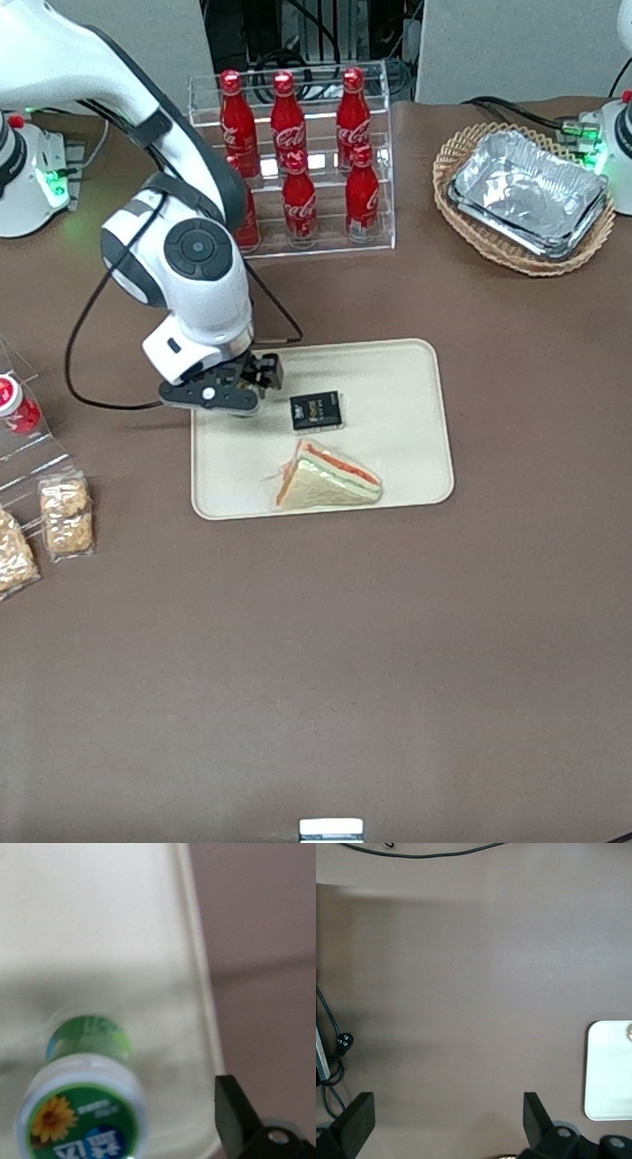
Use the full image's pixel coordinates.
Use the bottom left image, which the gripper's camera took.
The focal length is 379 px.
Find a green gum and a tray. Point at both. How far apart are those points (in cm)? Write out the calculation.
Green gum: pixel (81, 1118), depth ≈ 15.5 cm
Tray: pixel (97, 902), depth ≈ 22.4 cm
Offset across the image ≈ 9.8 cm
Depth offset = 22.4 - 15.5 = 6.9 cm
Total distance = √(offset across the image² + depth offset²) = √(9.8² + 6.9²) = 12.0 cm
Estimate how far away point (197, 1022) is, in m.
0.237
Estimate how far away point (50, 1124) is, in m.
0.154
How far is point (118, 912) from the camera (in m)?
0.225
